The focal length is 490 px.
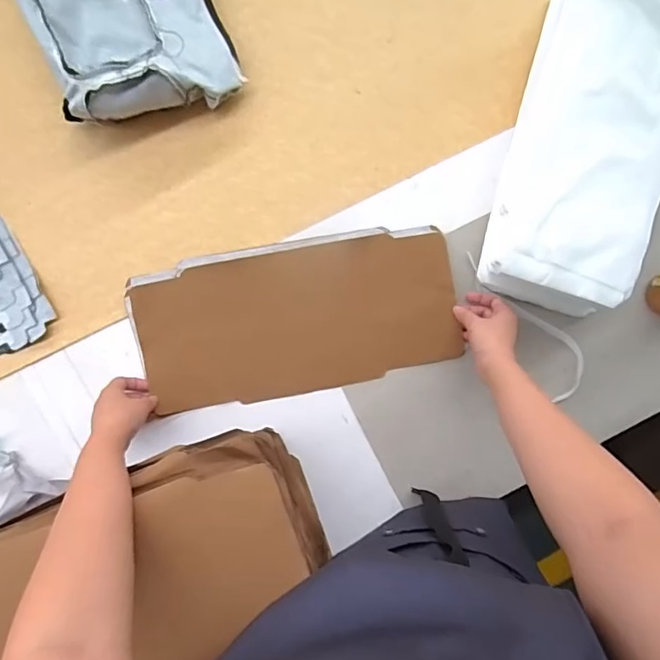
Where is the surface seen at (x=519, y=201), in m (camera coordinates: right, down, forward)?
(0.238, -0.159, 0.614)

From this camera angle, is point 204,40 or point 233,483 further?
point 204,40

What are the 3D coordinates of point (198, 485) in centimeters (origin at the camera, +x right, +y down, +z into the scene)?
(-12.8, 15.3, 47.2)

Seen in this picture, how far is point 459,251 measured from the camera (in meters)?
0.668

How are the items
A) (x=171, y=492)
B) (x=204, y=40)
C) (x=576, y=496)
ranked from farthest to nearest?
(x=204, y=40)
(x=171, y=492)
(x=576, y=496)

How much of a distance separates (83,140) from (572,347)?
70.6cm

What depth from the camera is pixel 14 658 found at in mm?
309

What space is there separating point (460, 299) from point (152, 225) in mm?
423

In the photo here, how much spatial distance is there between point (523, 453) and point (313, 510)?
0.983 feet

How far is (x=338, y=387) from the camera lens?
670 millimetres

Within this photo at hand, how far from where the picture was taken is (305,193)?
66.0cm

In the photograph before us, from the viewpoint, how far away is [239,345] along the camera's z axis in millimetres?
655

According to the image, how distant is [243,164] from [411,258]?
10.11 inches

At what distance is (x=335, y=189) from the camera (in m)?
0.663

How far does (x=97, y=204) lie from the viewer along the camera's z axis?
64.8 centimetres

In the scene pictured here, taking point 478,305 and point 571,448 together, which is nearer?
point 571,448

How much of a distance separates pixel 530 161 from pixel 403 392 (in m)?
0.338

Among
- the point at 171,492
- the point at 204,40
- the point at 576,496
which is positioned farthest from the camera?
the point at 204,40

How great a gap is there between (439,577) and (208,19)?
67.1 cm

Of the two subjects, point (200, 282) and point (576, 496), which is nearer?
point (576, 496)

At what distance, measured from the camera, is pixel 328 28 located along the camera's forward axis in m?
0.671

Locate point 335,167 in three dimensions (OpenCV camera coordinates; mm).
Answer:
(8, -214, 660)

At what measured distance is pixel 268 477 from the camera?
0.476m
